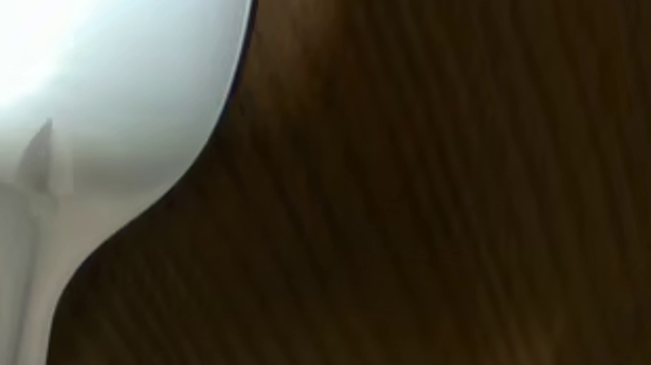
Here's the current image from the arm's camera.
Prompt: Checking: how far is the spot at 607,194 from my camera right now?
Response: About 10.0 cm

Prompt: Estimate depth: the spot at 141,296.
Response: About 8.8 cm

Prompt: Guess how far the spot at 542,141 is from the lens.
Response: About 9.5 cm

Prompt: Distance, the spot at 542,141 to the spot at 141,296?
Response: About 5.6 cm

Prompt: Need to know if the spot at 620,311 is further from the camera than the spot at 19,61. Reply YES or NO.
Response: YES

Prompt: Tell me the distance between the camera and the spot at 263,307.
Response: About 9.3 cm

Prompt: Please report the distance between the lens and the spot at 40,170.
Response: About 7.7 cm

